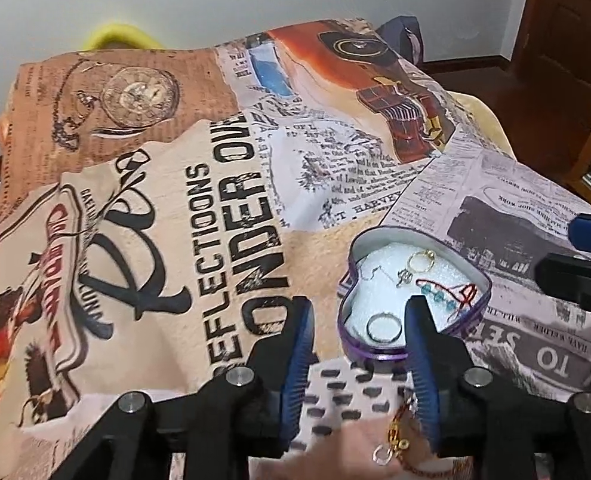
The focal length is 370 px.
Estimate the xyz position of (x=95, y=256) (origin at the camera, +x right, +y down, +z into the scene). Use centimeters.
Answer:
(-16.4, 1.5, 26.7)

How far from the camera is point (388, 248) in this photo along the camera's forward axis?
26.3cm

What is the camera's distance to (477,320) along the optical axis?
217 millimetres

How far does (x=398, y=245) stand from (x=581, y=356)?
6.26 inches

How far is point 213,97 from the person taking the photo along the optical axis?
0.521m

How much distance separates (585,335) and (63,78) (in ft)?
2.376

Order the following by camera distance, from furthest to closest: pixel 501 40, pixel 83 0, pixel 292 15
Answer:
pixel 501 40
pixel 292 15
pixel 83 0

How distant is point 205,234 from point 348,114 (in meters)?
0.275

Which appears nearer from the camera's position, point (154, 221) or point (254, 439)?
point (254, 439)

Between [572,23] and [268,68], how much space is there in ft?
5.636

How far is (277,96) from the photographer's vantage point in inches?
22.41

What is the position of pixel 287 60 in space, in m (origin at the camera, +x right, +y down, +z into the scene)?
(-0.025, -0.333, 0.628)

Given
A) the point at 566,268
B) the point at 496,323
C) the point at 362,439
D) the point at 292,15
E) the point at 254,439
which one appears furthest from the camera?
the point at 292,15

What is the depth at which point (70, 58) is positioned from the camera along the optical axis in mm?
493

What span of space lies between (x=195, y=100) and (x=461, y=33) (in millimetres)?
1742

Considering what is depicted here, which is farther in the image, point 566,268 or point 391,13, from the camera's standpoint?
point 391,13

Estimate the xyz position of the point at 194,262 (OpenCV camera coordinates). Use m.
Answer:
(-0.080, 0.018, 0.282)

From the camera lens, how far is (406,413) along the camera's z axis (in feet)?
0.641

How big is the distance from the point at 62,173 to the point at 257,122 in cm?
27.8

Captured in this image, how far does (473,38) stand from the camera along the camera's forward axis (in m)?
1.654

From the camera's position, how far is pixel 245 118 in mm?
391

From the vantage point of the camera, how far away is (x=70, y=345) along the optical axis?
21.4 centimetres

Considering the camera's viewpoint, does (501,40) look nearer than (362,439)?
No
